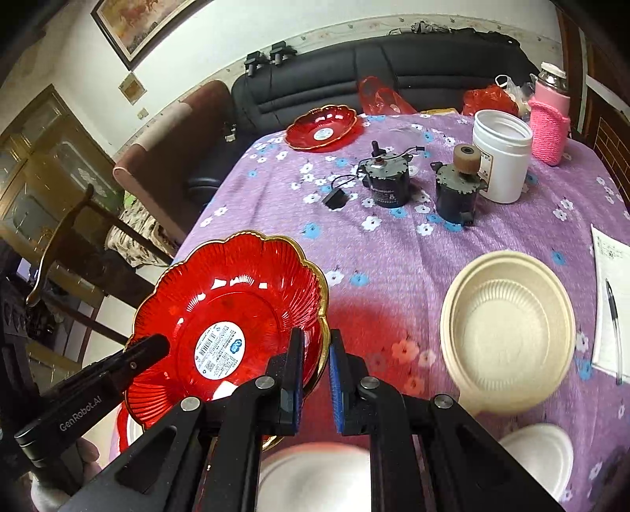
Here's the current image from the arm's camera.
viewer distance to the spot at pixel (290,258) = 6 in
measured depth of the spot at pixel (271,112) = 47 in
more remote of the spot at pixel (472,286) and the spot at pixel (238,371) = The spot at pixel (472,286)
